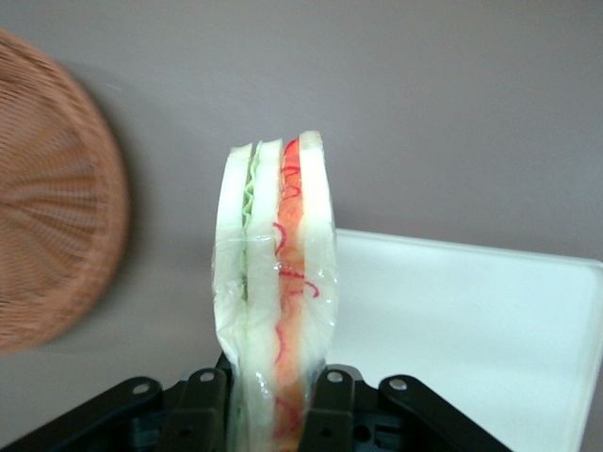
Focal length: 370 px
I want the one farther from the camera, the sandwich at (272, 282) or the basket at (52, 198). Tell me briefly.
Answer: The basket.
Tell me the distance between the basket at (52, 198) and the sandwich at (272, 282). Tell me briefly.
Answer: My estimate is 0.32 m.
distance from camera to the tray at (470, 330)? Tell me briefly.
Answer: I'd say 0.41 m.
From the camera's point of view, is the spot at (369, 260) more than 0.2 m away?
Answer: Yes.
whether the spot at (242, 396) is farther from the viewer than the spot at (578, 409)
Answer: No.
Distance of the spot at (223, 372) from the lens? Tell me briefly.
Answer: Roughly 0.12 m.
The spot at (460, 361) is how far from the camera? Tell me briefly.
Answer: 0.41 m.
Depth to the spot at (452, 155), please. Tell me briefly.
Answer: That's 0.38 m.
